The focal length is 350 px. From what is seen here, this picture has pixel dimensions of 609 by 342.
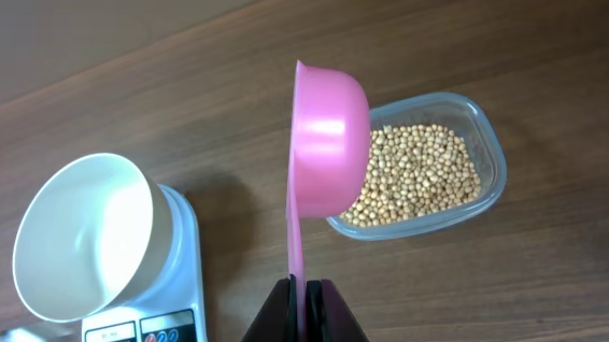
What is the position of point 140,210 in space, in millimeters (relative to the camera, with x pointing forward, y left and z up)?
(406, 191, -46)

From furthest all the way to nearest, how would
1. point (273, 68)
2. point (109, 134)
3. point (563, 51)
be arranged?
point (109, 134) > point (273, 68) > point (563, 51)

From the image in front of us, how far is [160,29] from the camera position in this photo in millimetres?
550

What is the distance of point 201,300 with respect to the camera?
37.6 centimetres

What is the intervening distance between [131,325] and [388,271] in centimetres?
28.5

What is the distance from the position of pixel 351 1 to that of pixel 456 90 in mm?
201

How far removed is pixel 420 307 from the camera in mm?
329

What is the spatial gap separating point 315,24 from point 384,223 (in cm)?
31.3

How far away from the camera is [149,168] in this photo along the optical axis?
48.0cm

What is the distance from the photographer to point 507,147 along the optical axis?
0.355m

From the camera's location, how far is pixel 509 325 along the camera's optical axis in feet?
0.997

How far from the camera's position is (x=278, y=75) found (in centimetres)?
47.2

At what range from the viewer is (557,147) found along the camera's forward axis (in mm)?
342

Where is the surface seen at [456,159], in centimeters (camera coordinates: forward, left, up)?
(33.4, -14.7, 1.1)

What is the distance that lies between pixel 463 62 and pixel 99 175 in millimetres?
436

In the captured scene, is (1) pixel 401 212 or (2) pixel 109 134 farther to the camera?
(2) pixel 109 134

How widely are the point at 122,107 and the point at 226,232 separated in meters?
0.285

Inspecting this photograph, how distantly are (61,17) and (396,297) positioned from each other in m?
0.582

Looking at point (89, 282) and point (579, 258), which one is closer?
point (579, 258)

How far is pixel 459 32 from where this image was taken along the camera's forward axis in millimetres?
417

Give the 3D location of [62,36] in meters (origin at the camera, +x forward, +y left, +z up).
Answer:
(0.525, 0.367, 0.205)

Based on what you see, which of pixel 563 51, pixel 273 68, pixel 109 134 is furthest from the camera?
pixel 109 134

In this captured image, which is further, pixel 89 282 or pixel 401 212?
pixel 89 282
